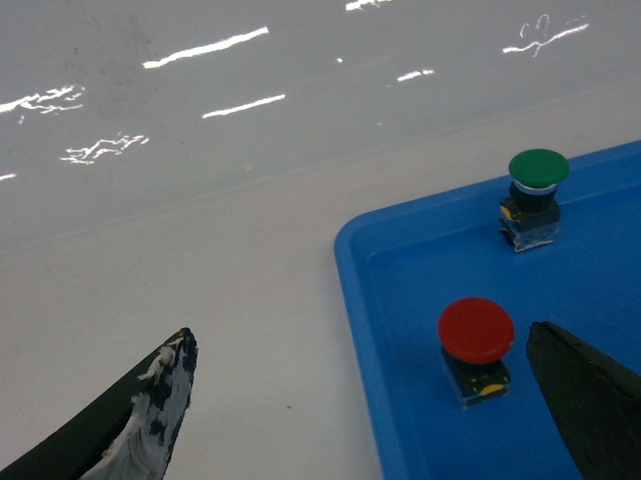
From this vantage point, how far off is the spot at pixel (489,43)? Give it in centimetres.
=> Roughly 44.4 centimetres.
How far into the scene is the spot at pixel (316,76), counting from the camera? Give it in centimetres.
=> Approximately 44.7 centimetres.
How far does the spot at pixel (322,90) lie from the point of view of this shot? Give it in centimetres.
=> Depth: 45.3 centimetres.
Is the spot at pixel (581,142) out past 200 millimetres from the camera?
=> Yes.
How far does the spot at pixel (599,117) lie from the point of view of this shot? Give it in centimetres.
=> 42.9 centimetres or so.
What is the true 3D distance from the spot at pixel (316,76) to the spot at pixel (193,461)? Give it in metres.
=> About 0.388 metres.
